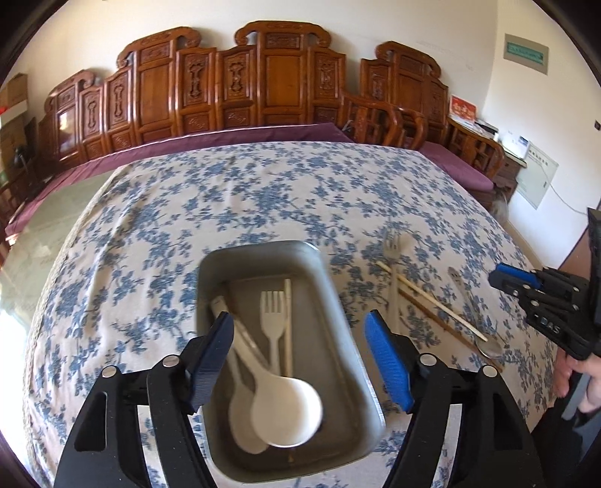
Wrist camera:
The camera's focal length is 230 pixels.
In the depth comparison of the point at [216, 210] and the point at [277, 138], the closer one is the point at [216, 210].
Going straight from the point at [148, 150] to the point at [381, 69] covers 1370 millimeters.
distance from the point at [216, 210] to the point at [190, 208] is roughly 53 millimeters
